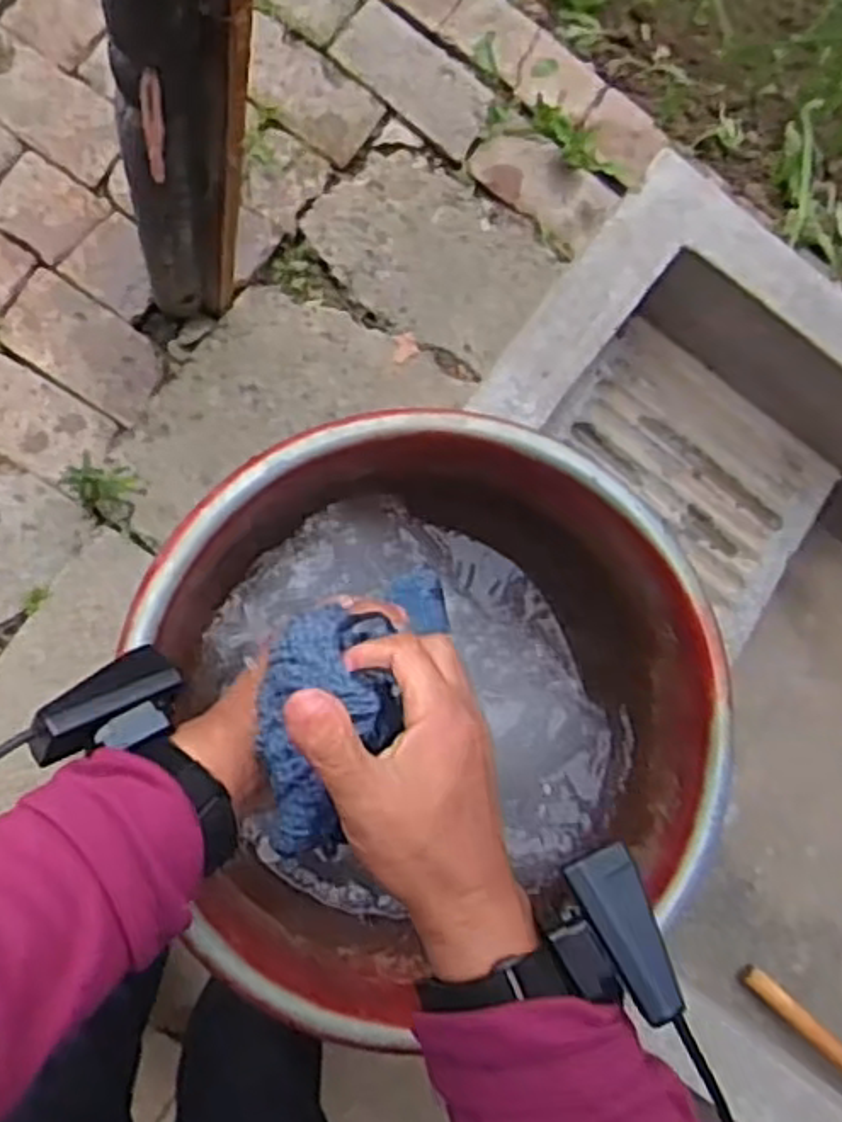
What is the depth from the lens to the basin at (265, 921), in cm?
63.3
